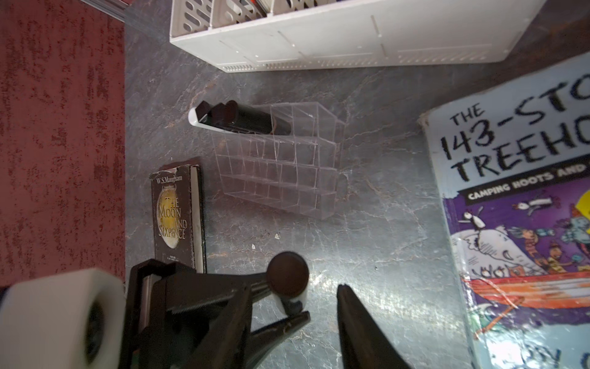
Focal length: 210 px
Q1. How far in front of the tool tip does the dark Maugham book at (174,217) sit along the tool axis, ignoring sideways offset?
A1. 25.0 centimetres along the approach axis.

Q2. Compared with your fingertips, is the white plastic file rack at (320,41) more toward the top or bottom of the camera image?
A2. The white plastic file rack at (320,41) is closer to the top edge than the fingertips.

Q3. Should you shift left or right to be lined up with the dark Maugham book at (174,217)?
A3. left

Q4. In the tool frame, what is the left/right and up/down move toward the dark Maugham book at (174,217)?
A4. In the end effector's frame, pointing the fingers straight at the dark Maugham book at (174,217) calls for a shift of 21.9 centimetres left and 14.0 centimetres down.

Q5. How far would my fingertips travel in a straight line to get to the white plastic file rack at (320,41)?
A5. The white plastic file rack at (320,41) is 18.8 centimetres away.

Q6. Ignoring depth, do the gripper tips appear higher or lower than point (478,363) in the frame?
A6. The gripper tips are higher in the frame.

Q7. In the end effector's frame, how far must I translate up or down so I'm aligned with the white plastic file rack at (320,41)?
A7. The TCP, moving up or down in the gripper's own frame to center on the white plastic file rack at (320,41), needs to go 10.9 centimetres up.

